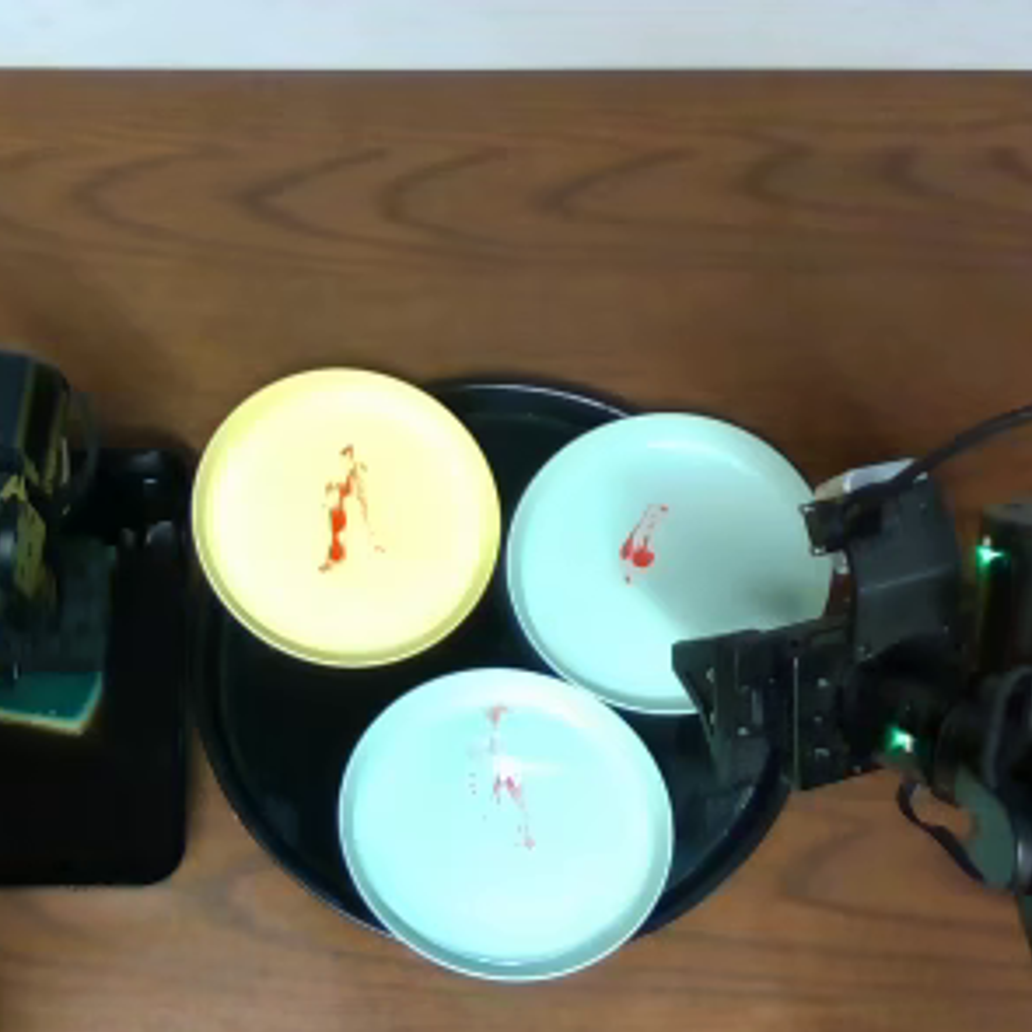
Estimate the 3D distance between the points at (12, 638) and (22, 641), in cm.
1.5
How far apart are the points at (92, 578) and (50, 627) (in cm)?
3.6
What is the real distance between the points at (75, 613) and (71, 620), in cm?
0.4
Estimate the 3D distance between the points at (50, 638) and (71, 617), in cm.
1.5
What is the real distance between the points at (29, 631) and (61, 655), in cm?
3.9
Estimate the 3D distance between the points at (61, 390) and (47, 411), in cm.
1.5
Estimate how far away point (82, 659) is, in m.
0.825
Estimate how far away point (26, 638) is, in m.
0.798
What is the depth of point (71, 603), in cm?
83.0
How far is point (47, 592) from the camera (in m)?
0.785
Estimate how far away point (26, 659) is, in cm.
82.6
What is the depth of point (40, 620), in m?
0.792
